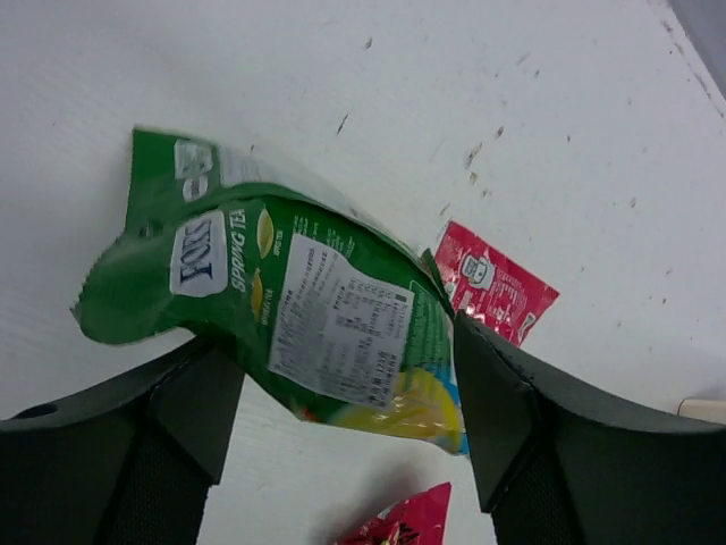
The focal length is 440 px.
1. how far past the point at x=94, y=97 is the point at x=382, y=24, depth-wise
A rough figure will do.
0.06 m
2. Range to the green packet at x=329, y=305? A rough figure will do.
0.12 m
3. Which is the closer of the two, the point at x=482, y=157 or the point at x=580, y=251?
The point at x=482, y=157
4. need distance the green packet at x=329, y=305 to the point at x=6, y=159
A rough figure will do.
0.15 m
